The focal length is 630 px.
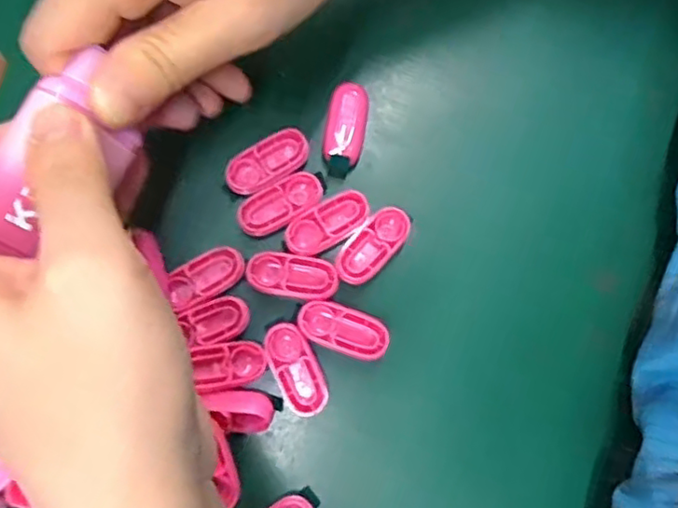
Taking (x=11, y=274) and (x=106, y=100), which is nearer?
(x=11, y=274)

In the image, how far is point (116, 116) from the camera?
177mm

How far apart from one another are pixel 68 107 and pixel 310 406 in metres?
0.129

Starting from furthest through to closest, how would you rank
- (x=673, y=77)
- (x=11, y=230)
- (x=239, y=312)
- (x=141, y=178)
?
(x=673, y=77), (x=239, y=312), (x=141, y=178), (x=11, y=230)

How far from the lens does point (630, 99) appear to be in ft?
0.864

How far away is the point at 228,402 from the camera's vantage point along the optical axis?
8.82 inches

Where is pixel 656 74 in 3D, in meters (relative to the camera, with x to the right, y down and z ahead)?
(0.132, -0.075, 0.261)

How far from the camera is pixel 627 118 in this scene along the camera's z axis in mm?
263

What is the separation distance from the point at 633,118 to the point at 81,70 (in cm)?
21.3

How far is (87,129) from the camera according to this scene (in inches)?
6.56

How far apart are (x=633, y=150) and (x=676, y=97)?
28mm

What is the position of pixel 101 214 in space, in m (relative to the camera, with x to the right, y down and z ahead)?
(-0.057, -0.009, 0.151)

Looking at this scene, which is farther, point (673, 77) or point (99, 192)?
point (673, 77)

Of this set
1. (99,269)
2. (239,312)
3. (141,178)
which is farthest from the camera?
(239,312)

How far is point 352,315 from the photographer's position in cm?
23.6

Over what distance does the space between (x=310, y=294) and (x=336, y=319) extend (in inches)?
0.53

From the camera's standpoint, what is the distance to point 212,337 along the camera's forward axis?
230mm

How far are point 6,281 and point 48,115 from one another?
4.8 centimetres

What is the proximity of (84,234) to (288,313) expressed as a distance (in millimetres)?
112

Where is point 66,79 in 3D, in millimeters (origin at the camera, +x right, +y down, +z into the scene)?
(-76, -49, 175)

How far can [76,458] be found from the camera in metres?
0.134

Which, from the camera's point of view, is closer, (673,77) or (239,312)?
(239,312)

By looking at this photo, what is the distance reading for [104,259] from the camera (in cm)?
14.2
